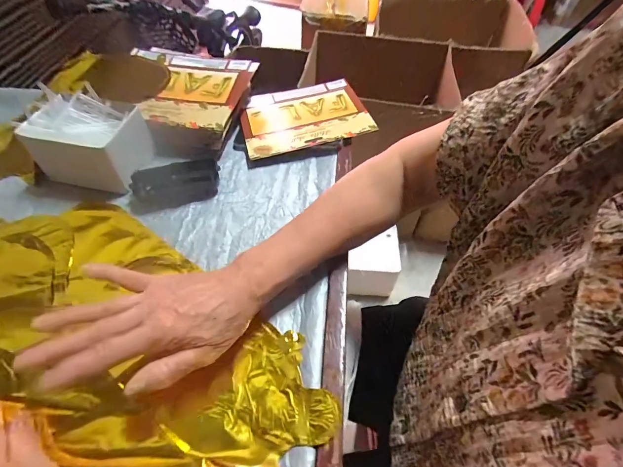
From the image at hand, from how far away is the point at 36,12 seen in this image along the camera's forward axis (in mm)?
852

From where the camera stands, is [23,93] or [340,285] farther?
[23,93]

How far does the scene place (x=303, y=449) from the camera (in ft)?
0.909

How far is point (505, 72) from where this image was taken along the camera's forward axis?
3.696ft

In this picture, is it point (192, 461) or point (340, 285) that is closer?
point (192, 461)

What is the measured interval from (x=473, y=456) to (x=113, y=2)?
1143 mm

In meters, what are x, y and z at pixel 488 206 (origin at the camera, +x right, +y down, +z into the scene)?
(0.154, -0.024, 0.295)

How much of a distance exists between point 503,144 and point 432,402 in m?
0.221

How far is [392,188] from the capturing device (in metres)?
0.344

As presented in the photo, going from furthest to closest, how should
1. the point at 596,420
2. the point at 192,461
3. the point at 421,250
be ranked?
1. the point at 421,250
2. the point at 192,461
3. the point at 596,420

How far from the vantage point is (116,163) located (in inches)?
16.45

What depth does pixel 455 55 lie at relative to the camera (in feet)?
3.545

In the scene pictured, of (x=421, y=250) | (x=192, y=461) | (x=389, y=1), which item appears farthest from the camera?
(x=389, y=1)

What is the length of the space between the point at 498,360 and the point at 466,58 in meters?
1.142

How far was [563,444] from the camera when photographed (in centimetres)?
17.0

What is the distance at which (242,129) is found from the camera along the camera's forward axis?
532 millimetres

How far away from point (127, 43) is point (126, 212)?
2.870 ft

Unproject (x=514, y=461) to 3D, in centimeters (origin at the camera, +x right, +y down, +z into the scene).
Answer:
(11.3, 12.7, 18.8)

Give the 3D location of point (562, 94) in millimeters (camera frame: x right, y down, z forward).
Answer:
(167, -93, 224)

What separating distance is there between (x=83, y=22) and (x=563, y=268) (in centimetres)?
117.9

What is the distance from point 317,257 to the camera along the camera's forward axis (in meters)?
0.340

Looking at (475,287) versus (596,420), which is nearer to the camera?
(596,420)

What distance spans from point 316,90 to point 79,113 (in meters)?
0.357
